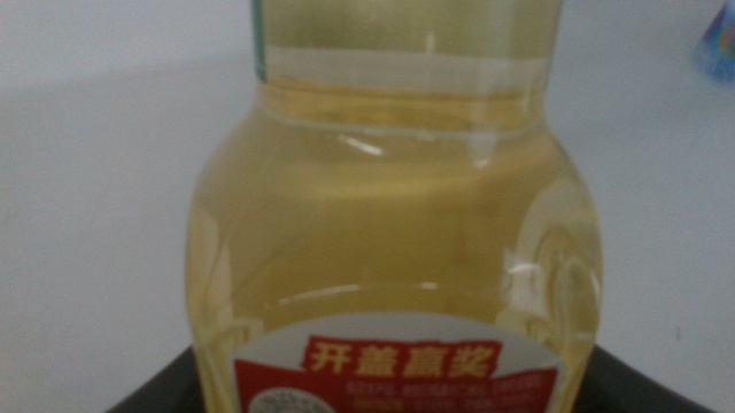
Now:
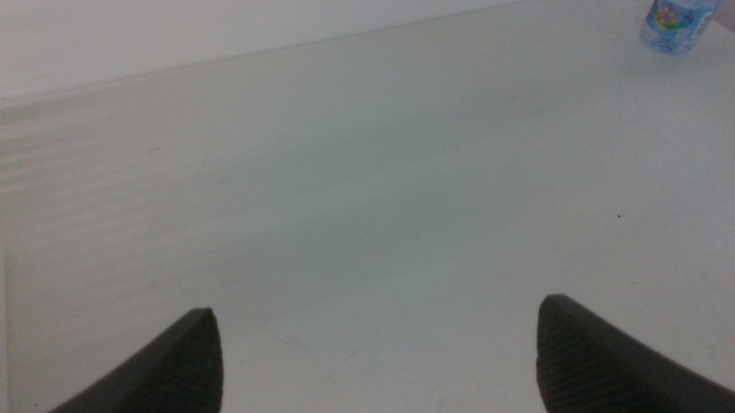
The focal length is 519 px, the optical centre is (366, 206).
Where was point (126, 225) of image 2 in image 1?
out of view
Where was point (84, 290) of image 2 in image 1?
out of view
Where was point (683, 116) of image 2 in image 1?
out of view
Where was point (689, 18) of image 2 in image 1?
out of view
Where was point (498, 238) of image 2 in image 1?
hidden
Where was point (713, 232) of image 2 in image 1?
out of view
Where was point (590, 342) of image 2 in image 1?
on the gripper
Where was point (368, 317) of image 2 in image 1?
out of view
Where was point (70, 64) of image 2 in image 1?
out of view
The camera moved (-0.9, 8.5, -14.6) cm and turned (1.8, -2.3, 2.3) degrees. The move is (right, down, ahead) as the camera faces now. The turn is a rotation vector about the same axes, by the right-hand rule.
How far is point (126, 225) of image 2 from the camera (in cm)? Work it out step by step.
In image 1: out of view, so can't triangulate
Estimated depth ≈ 42.9 cm
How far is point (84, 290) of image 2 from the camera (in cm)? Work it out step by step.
In image 1: out of view, so can't triangulate
Estimated depth ≈ 38.5 cm
